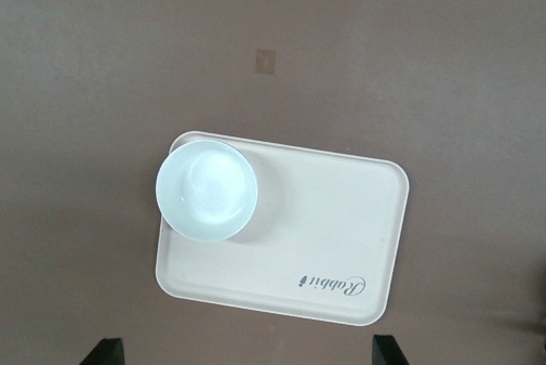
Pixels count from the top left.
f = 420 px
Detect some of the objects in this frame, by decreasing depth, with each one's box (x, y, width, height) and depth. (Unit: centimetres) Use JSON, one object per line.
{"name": "white rectangular tray", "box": [156, 131, 253, 195], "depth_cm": 54.5}
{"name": "light blue bowl", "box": [156, 140, 101, 102], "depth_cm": 52.6}

